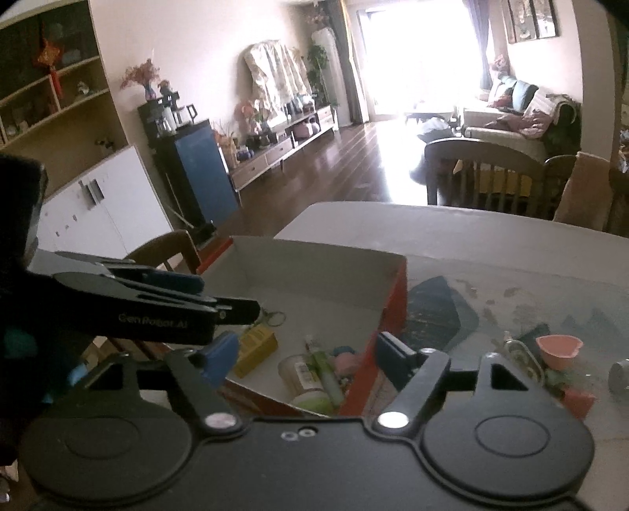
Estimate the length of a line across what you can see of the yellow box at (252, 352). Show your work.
True size ≈ 4.5 cm
Edges: (240, 336), (261, 362)
Size in the image = sqrt((261 - 240)^2 + (362 - 336)^2) = 33 px
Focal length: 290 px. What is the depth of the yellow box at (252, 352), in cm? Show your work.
Depth = focal length * true size / size in the image = 290 * 4.5 / 33 = 39.5 cm
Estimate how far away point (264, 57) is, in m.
2.819
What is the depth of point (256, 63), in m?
2.697
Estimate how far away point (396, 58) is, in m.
3.533
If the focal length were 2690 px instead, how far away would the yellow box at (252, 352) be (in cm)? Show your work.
Depth = focal length * true size / size in the image = 2690 * 4.5 / 33 = 366.8 cm
